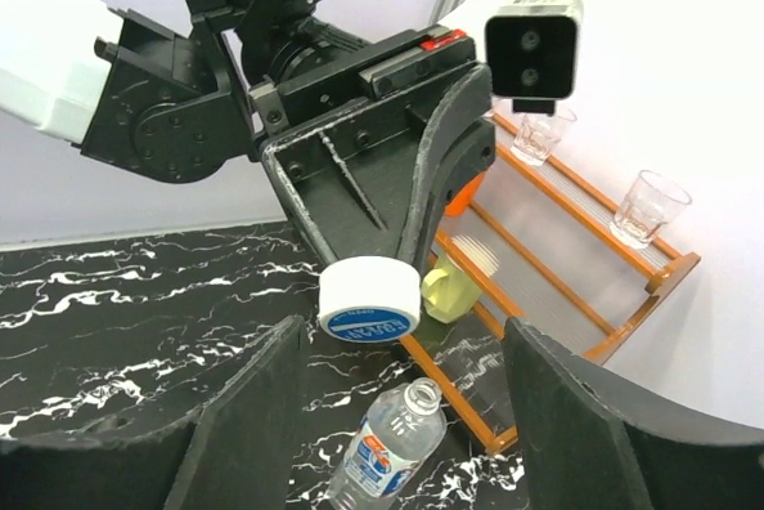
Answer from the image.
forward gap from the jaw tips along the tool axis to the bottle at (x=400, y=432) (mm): 83
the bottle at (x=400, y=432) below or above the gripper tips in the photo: below
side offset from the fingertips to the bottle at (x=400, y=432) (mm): 4 left
